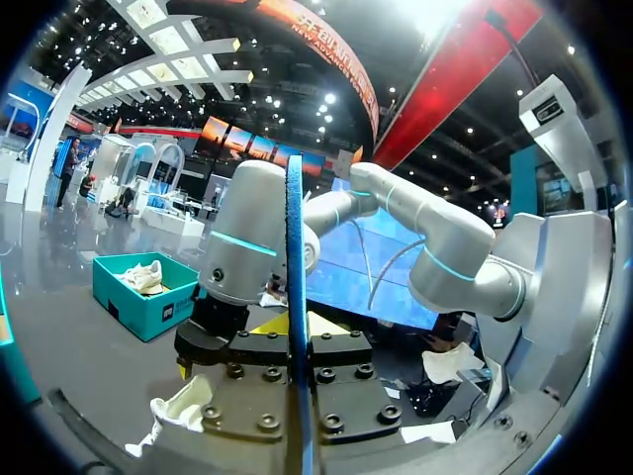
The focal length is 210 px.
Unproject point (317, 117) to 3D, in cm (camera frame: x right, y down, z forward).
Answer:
(25.0, -348.4, 541.1)

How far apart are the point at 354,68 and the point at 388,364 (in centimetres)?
498.3

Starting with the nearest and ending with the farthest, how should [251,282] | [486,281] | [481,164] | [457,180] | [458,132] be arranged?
[251,282]
[486,281]
[458,132]
[481,164]
[457,180]

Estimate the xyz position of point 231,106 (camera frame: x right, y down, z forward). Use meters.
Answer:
(-2.565, -4.318, 5.628)

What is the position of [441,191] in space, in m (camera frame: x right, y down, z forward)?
(4.780, -1.637, 6.369)

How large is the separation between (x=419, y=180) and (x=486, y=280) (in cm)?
742.4

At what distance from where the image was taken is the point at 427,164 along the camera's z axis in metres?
5.68

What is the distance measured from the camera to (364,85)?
3559 mm

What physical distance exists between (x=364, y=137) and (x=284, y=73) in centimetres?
277.6

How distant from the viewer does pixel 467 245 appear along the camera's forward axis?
0.27 m

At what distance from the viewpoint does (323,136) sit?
6.37 metres

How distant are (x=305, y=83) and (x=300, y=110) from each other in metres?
1.19

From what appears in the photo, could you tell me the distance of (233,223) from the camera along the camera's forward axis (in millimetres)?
234

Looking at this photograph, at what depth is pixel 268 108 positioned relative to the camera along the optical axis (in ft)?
18.55

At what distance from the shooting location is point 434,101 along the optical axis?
287.2cm

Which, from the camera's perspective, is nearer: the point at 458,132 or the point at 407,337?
the point at 407,337

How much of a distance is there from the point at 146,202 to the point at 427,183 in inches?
343.78

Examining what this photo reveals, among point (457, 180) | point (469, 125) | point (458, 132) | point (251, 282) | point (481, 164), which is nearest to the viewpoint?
point (251, 282)

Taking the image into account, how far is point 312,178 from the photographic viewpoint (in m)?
6.77

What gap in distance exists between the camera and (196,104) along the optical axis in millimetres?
5581

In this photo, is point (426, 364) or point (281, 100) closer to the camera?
point (426, 364)

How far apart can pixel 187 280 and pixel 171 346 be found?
35.4cm

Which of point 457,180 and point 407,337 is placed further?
point 457,180
